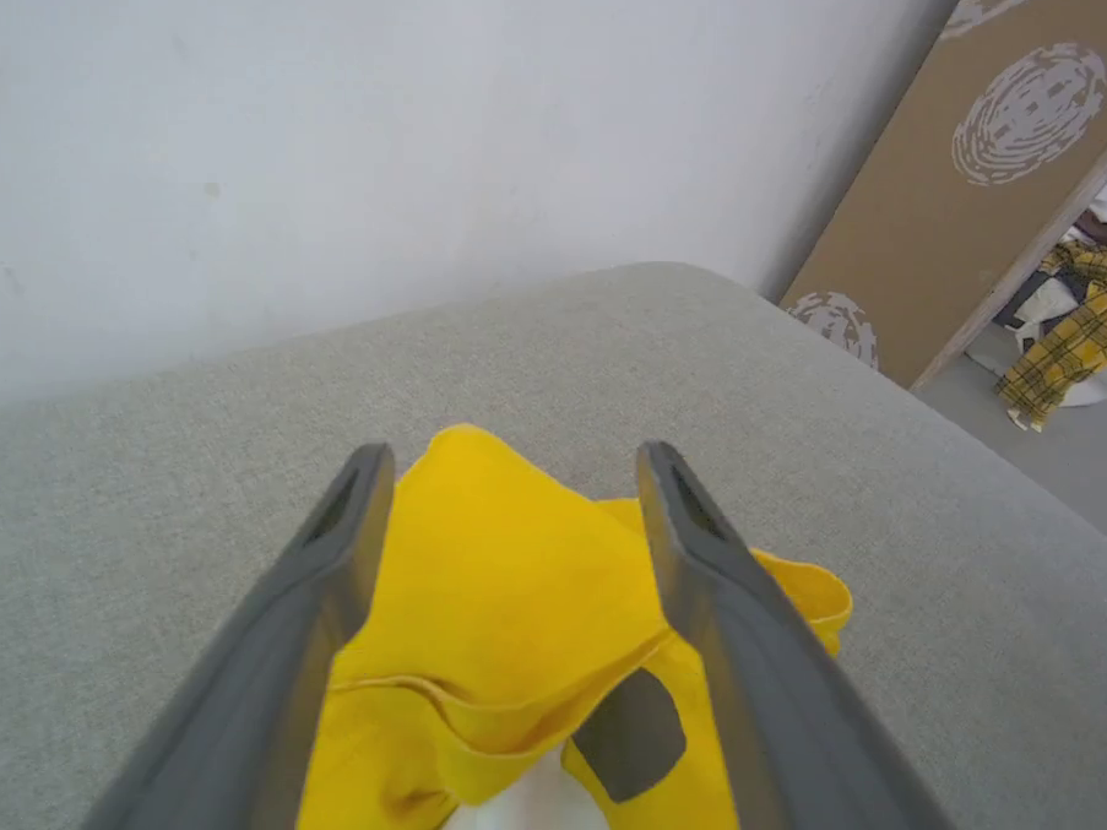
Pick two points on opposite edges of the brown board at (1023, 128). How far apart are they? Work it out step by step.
Actual span ~ 23.6 cm
Edge pixels: (928, 58), (1088, 176)
Span in pixels = sqrt((1088 - 928)**2 + (176 - 58)**2) = 199 px
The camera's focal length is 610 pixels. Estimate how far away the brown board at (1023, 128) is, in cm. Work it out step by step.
Depth = focal length * actual span / span in pixels = 610 * 23.6 / 199 = 72.3 cm
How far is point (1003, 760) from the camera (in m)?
0.260
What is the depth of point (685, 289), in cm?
53.7
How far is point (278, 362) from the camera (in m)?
0.338
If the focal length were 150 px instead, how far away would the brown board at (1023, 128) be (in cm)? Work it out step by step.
Depth = focal length * actual span / span in pixels = 150 * 23.6 / 199 = 17.8 cm
